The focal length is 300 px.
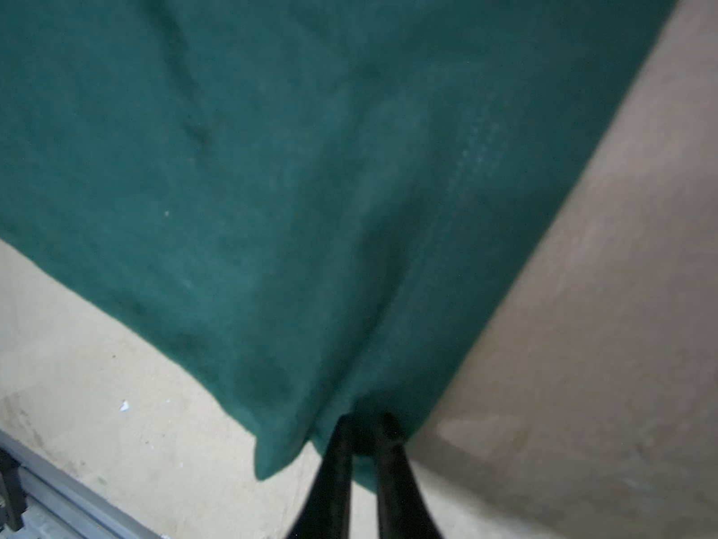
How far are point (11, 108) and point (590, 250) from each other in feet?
0.671

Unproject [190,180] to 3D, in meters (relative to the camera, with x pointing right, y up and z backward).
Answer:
(-0.050, 0.025, -0.091)

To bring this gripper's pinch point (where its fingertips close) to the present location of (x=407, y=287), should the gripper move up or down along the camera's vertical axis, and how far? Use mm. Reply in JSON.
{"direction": "up", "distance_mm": 45}

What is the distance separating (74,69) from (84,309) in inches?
4.26

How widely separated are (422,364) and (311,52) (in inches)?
3.11

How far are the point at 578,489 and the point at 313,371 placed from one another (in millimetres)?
79

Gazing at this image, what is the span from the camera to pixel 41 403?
20.9 centimetres

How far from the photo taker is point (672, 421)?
0.223 feet

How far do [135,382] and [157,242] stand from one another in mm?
90

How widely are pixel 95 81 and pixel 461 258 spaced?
125mm

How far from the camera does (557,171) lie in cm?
6.4

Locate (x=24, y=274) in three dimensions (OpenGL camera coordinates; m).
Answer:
(-0.188, -0.002, -0.174)

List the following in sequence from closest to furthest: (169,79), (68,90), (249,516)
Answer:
(169,79), (68,90), (249,516)

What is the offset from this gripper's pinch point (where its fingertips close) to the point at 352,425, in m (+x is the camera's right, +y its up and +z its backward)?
(-0.003, 0.002, -0.004)

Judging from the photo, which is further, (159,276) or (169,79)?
(159,276)

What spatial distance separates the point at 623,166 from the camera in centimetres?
6.1

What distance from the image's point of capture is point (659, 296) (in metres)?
0.064

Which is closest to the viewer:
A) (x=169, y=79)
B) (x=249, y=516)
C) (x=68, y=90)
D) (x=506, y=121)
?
(x=506, y=121)

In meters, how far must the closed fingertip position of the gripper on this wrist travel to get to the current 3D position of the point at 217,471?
0.092

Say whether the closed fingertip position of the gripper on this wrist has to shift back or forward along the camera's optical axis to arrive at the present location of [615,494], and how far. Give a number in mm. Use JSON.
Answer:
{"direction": "back", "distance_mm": 18}

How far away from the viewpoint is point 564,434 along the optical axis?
78 millimetres

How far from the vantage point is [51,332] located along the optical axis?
0.179m

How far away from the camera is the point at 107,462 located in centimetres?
18.9

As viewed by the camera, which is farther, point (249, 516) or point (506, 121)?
point (249, 516)

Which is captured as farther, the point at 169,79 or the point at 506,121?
the point at 169,79

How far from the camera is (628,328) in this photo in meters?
0.067

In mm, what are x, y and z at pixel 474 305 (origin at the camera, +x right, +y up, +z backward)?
(30, -9, -78)
